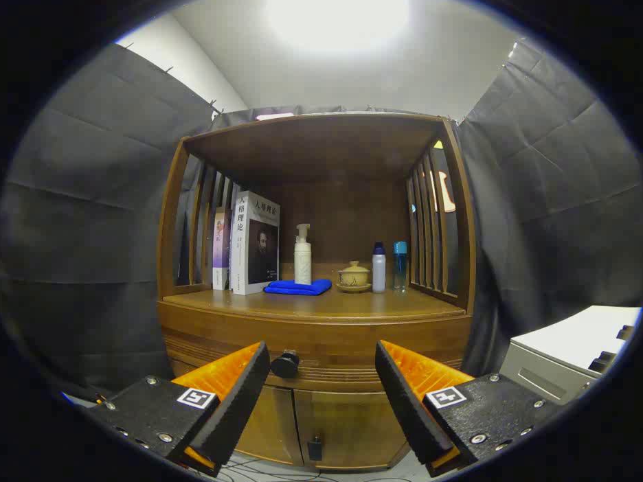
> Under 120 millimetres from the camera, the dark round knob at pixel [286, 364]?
no
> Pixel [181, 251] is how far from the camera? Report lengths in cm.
94.9 centimetres
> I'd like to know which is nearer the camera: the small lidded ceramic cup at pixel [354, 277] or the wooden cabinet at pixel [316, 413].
the wooden cabinet
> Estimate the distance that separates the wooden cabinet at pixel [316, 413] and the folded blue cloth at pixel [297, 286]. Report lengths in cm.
32.9 centimetres
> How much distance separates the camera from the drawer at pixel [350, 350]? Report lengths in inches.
11.3 inches
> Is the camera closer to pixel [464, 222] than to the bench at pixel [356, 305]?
yes
